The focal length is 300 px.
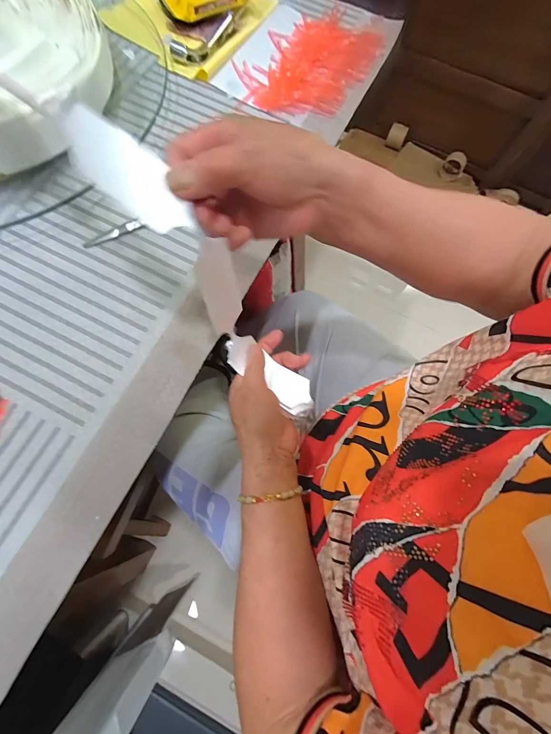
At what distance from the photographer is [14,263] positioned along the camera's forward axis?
339 mm

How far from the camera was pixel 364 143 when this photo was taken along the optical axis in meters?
1.389

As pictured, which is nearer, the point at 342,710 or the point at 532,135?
the point at 342,710

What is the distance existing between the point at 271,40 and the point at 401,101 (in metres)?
1.091

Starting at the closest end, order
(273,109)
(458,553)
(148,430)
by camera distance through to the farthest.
(458,553) → (148,430) → (273,109)

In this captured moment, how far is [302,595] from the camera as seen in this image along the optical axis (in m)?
0.244

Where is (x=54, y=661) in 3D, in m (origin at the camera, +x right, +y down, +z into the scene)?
(-0.430, 0.575, 0.583)

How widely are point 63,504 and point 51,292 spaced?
0.223 m

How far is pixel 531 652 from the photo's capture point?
11.5 centimetres

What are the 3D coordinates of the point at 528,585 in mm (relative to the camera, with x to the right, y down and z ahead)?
(108, 94, 128)

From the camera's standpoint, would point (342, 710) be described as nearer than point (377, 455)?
Yes

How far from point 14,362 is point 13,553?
0.587 feet

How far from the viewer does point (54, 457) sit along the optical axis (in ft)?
0.933

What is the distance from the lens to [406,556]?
17.1cm

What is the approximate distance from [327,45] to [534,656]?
0.683 metres

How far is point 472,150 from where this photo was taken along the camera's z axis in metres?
1.248

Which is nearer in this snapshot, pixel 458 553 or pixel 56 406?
pixel 458 553

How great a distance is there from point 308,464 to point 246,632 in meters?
0.164

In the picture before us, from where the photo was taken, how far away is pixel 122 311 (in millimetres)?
329

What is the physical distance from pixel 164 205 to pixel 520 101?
1.516 m

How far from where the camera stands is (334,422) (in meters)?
0.366

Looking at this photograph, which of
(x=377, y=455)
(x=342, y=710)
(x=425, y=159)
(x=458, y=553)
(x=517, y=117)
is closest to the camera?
(x=458, y=553)

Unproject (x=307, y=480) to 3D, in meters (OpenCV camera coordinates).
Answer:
(0.036, 0.129, 0.340)
